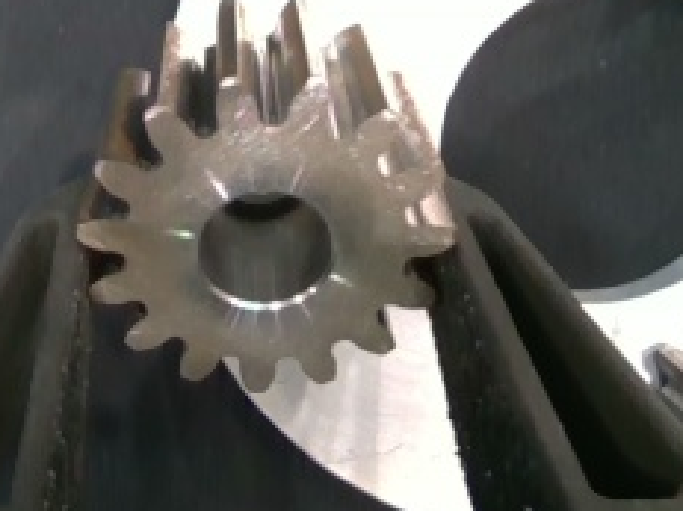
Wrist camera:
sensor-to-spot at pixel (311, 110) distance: 10.1 centimeters.
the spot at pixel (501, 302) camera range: 10.2 centimeters.
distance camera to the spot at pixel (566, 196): 16.2 centimeters.
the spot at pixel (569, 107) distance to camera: 15.9 centimeters.
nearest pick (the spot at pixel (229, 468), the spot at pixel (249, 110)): The spot at pixel (249, 110).
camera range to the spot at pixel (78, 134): 15.4 centimeters.
